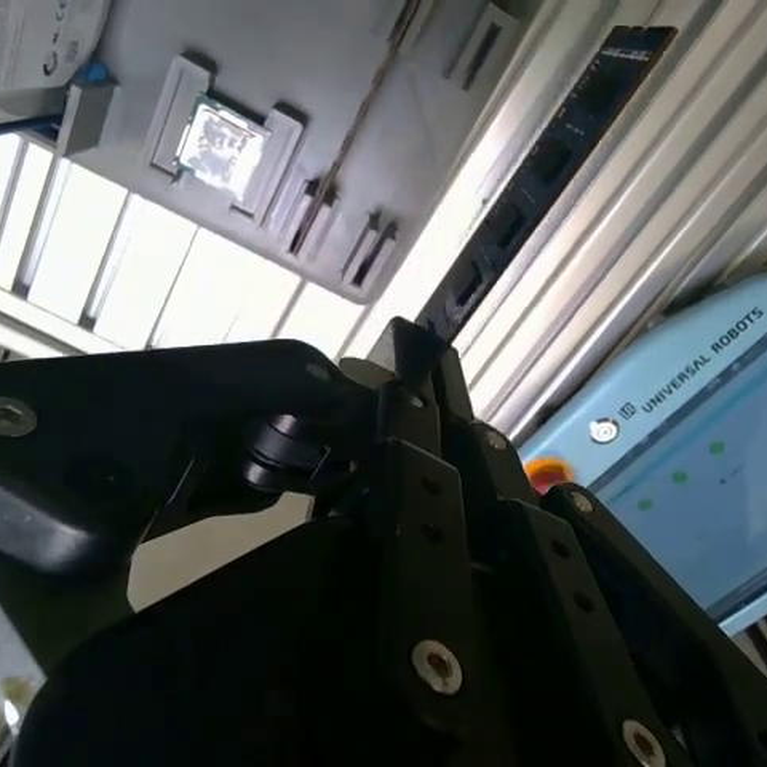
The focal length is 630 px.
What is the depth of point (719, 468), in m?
0.383
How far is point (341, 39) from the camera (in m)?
0.289
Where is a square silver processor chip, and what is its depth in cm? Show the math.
Position in the image: (222, 144)
Edges: (185, 130), (256, 166)
Size in pixels = √((256 - 185)² + (166 - 130)²) = 80 px
Real size ≈ 3.7 cm
Depth = focal length × real size / size in pixels = 630 × 3.7 / 80 = 29.1 cm
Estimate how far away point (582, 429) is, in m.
0.364
